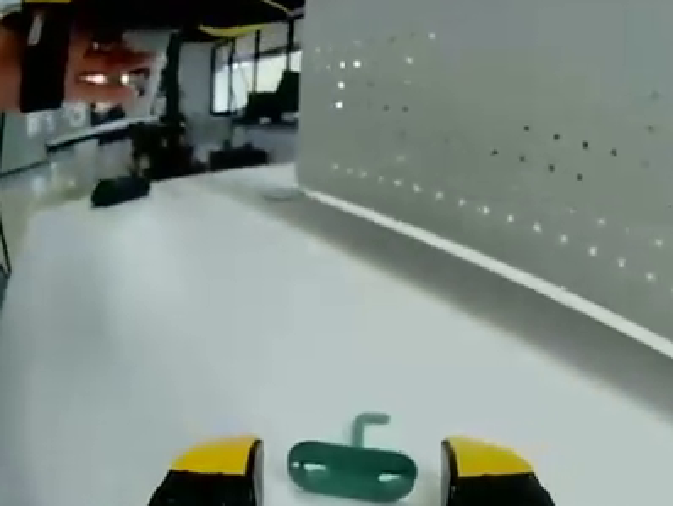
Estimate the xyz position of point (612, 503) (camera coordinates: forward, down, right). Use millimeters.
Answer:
(86, 102, 114)

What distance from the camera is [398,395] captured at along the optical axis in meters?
0.16

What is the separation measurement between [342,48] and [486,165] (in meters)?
0.23

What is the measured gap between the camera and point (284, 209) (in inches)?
17.16

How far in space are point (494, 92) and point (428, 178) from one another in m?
0.11

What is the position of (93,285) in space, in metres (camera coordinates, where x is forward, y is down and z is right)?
(0.236, 0.022, -0.192)

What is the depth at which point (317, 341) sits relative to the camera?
197mm

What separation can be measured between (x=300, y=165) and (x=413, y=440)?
42.2 cm

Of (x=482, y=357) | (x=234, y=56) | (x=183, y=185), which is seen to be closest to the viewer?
(x=482, y=357)

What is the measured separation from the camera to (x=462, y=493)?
7.1cm

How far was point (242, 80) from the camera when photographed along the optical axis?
179.74 inches

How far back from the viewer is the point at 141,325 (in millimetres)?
195

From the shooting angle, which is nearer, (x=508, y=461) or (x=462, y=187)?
(x=508, y=461)

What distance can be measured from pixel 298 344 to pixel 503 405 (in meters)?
0.11

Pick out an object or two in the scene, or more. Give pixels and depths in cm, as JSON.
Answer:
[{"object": "white counter", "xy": [176, 332], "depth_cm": 19.3}, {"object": "green hook assembly", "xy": [352, 466], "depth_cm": 10.4}, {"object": "pegboard mounting plate", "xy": [584, 110], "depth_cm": 20.3}]

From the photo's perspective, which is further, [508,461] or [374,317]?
[374,317]

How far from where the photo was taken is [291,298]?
0.24m

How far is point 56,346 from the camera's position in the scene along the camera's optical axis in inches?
6.50
